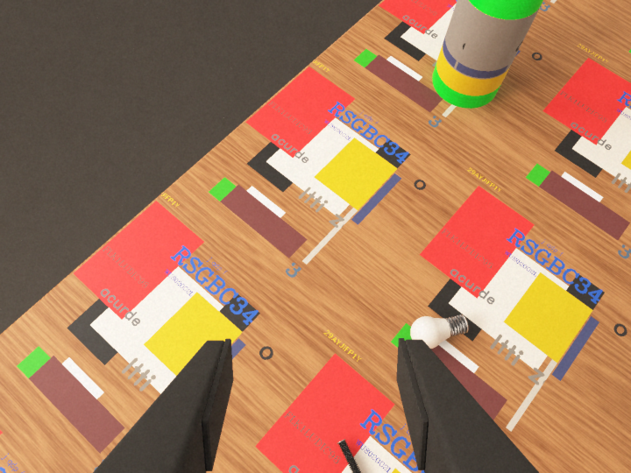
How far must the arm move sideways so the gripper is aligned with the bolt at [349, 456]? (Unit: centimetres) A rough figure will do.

Estimate: 2 centimetres to the right.

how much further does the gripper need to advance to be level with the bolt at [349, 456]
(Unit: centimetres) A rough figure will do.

11 centimetres.

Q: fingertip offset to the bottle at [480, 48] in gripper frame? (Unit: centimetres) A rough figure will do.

Looks like 11 centimetres to the right, 8 centimetres up and 25 centimetres forward.

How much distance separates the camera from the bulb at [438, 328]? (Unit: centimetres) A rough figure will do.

It's roughly 34 centimetres from the lens.

